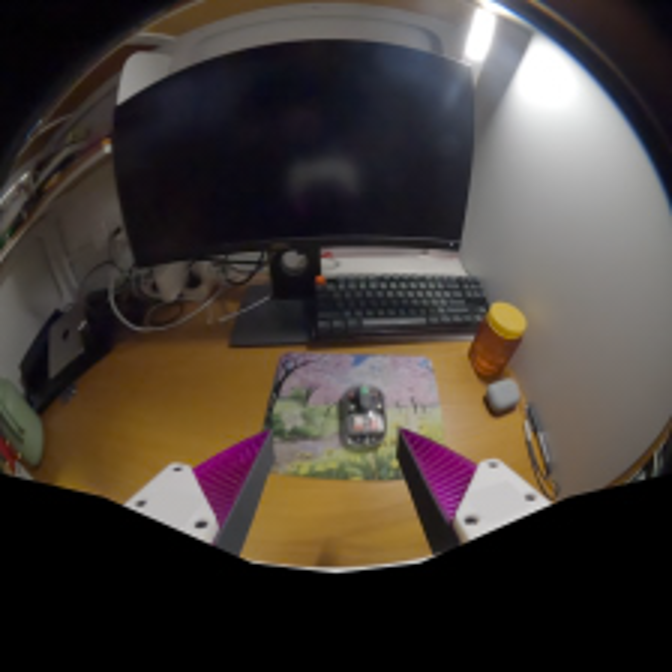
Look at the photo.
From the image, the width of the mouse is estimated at 6.1 cm.
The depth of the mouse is 33.9 cm.
